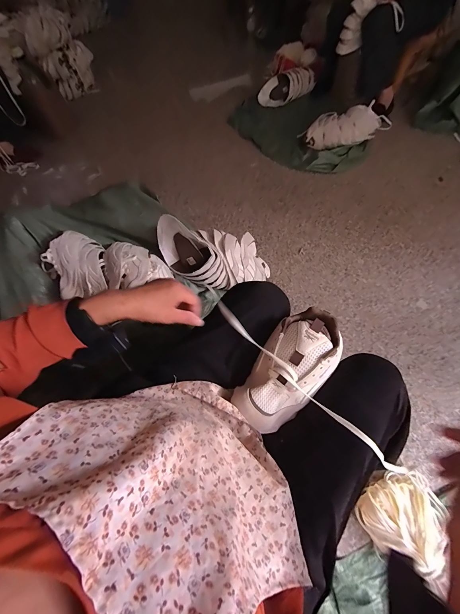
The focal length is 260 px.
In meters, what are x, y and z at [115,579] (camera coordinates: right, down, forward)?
(-0.067, 0.159, 0.154)

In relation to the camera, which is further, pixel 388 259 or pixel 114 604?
pixel 388 259

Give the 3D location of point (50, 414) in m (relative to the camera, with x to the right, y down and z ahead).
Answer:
(-0.157, 0.095, 0.232)

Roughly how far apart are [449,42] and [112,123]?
1802 mm

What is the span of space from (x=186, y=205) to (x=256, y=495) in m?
1.171

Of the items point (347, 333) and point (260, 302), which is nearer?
point (260, 302)

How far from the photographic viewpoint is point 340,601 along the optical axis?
1.914ft

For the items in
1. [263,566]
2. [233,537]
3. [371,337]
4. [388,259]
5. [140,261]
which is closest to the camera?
[233,537]

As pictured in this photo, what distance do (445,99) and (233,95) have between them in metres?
1.125

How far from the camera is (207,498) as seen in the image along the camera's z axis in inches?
9.59

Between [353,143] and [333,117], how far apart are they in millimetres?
156

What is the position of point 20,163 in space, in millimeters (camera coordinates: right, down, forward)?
(-1086, -747, 1374)

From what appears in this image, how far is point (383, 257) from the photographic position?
101.9 centimetres

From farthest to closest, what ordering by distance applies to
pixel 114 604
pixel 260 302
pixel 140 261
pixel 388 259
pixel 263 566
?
pixel 388 259
pixel 140 261
pixel 260 302
pixel 263 566
pixel 114 604

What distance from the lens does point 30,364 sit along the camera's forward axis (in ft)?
1.129

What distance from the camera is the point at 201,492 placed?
0.245 metres

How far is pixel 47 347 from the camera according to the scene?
1.137 ft

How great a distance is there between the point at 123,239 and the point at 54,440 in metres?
0.754

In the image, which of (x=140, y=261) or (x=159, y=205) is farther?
(x=159, y=205)

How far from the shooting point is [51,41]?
137.1cm

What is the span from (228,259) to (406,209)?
84.4 centimetres

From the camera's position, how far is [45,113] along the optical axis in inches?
50.97

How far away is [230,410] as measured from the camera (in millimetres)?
382
